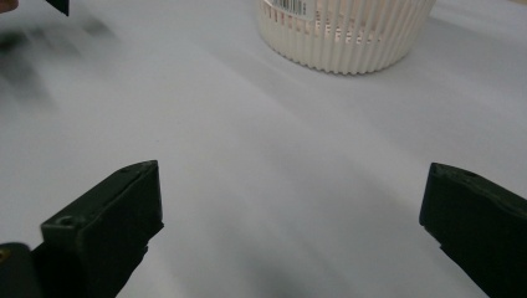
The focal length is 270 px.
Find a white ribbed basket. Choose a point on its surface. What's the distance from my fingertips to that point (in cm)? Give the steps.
Where the fingertips would meet: at (284, 164), depth ≈ 11.2 cm
White ribbed basket: at (357, 37), depth ≈ 19.7 cm
Forward = object depth - fingertip depth = 19.7 - 11.2 = 8.5 cm
Right of the fingertips ≈ 6.0 cm
Down from the fingertips ≈ -8.8 cm
Distance = √(forward² + right² + down²) = √(8.5² + 6.0² + (-8.8)²) = 13.6 cm
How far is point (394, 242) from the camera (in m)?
0.144
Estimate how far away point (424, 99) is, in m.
0.206
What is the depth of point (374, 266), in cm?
13.7
